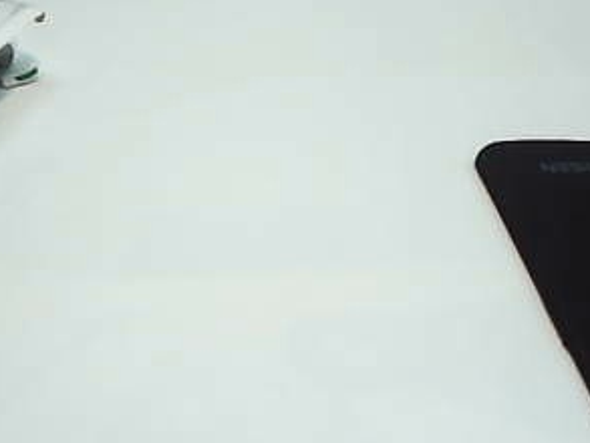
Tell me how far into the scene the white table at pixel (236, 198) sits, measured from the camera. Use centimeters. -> 37.0
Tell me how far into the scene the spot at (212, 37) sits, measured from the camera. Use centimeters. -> 48.6
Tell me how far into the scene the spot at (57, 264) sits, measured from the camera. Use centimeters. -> 33.2
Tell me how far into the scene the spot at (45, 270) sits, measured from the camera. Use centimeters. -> 32.8
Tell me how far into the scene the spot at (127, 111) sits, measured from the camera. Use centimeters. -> 42.0
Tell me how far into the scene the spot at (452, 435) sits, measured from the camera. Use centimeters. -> 28.0
